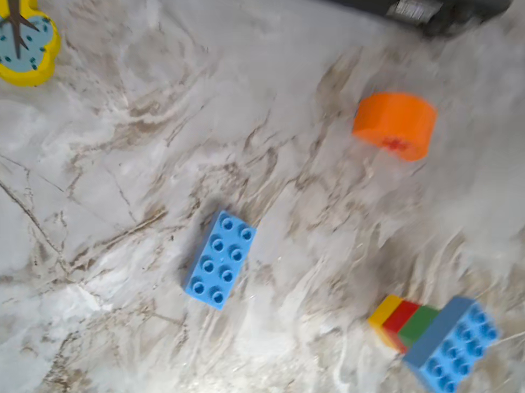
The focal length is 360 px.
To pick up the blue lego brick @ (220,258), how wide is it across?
About 0.033 meters
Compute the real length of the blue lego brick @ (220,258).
About 0.062 meters
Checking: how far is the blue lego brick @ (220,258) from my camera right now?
About 0.268 meters
